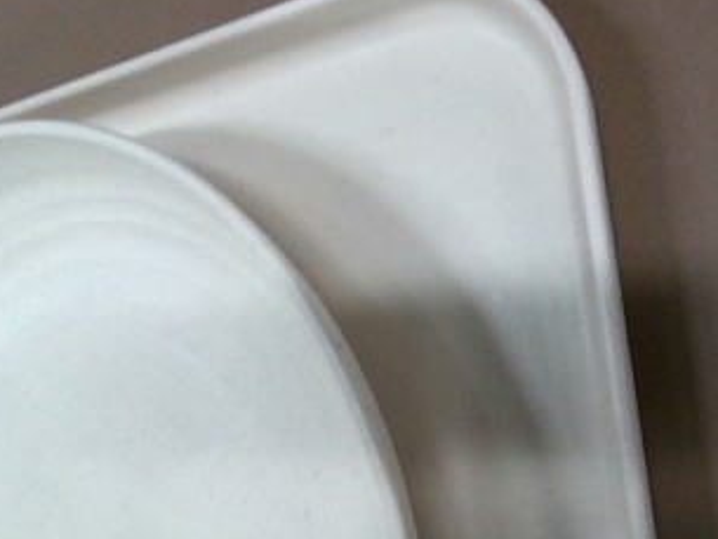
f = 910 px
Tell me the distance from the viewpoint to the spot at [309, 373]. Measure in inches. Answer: It's 6.9 in away.
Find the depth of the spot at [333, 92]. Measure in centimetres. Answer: The camera is 18.6 cm from the spot at [333, 92].
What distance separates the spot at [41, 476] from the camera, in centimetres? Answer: 22.1 cm, roughly.
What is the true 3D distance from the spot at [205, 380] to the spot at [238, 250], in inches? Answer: Just about 1.1 in.
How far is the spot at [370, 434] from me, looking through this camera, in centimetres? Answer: 16.0 cm from the camera.
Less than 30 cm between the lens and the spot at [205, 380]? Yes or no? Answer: Yes
